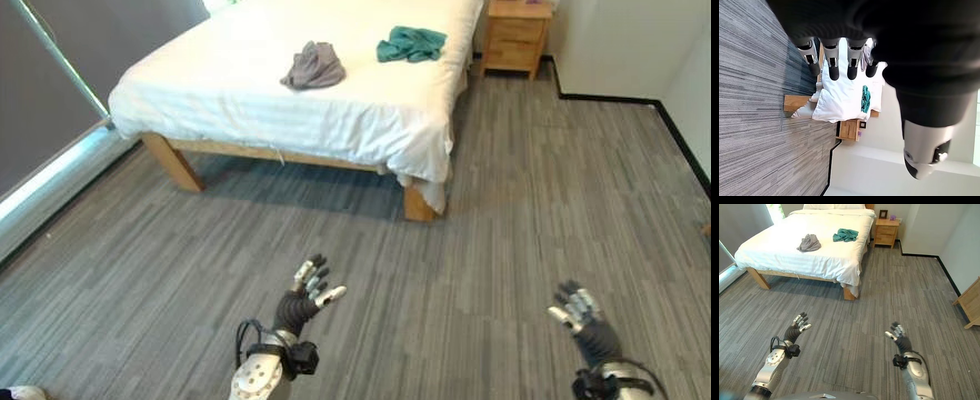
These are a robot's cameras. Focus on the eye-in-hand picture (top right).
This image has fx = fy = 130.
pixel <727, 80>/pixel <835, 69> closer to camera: pixel <835, 69>
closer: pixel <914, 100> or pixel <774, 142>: pixel <914, 100>
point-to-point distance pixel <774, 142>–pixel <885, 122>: 1904 millimeters
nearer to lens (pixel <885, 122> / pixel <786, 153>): pixel <786, 153>
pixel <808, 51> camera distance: 121 millimeters
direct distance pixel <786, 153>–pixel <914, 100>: 1176 millimeters
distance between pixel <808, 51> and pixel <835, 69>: 54 millimeters
